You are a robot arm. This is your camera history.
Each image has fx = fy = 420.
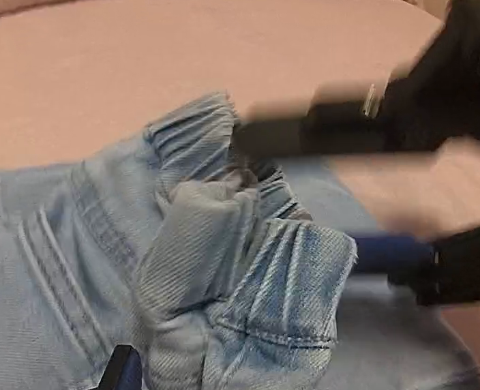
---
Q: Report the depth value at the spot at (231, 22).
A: I'd say 18.6 inches.
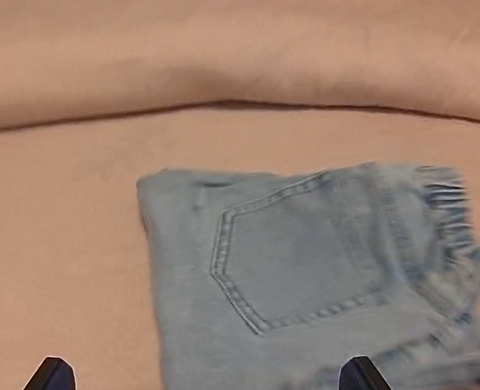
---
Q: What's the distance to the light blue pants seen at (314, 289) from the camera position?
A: 10.2 inches.
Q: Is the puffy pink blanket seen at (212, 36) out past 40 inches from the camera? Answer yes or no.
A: no
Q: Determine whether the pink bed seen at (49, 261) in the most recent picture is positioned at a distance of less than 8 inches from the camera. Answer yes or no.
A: no
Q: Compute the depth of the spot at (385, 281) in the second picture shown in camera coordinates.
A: About 10.1 inches from the camera.
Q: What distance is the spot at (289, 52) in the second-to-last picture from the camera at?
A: About 16.7 inches.
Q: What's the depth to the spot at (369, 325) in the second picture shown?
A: Roughly 9.6 inches from the viewpoint.
